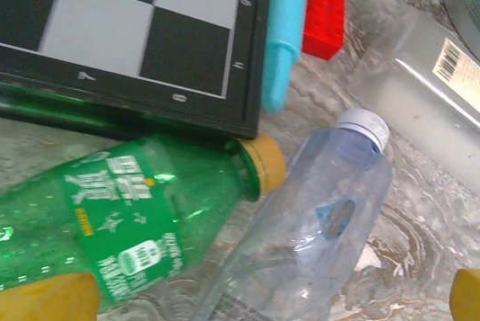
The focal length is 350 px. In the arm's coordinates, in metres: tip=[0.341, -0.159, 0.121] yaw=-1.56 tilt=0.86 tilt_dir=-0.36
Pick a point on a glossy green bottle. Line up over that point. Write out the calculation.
Glossy green bottle: at (110, 221)
Spot straight below the gripper: (221, 288)
Error right in the image: about -0.043 m
Error up in the image: about 0.021 m
Image right, in the arm's axes = (cos(yaw), sin(yaw)) = (cos(-1.56), sin(-1.56)) = (0.011, -1.000)
Image up, in the arm's axes = (-sin(yaw), cos(yaw)) = (1.000, 0.011)
Move = error right * image right + error up * image up = -0.043 * (0.011, -1.000) + 0.021 * (1.000, 0.011) = (0.021, 0.043) m
Target = tip + move = (0.341, -0.159) + (0.021, 0.043) = (0.362, -0.116) m
Length of the move = sqrt(0.021^2 + 0.043^2) = 0.048 m
Lined up before the move (within 0.02 m)? 0.048 >= 0.02, so no
